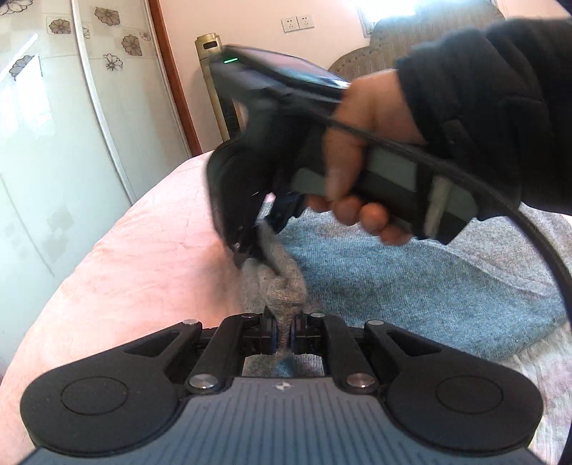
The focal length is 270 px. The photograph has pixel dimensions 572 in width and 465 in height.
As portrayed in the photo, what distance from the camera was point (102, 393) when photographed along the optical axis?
4.7 cm

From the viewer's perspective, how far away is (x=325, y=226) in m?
0.27

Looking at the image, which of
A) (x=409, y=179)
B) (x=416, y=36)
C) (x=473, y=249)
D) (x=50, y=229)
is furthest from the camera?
(x=416, y=36)

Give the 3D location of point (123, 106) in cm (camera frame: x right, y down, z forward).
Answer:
(-65.7, -55.6, 87.1)

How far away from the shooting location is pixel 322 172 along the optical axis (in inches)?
5.74

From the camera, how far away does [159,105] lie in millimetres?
1176

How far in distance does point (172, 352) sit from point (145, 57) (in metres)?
1.52

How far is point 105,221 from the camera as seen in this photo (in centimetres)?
73.3

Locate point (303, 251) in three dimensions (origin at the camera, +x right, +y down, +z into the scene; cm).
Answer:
(1.9, 1.0, 24.8)

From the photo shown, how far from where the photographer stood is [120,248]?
0.37 m

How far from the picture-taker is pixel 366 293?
0.638 feet

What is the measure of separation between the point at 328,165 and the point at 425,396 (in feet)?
0.36

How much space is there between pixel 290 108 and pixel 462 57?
0.08 m

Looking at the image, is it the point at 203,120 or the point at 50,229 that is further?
the point at 203,120

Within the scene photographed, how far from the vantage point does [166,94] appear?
124.9 centimetres

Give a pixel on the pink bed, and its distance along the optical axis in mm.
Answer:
[142,258], 329 mm

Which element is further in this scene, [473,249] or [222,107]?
[222,107]

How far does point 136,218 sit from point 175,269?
24.5 cm
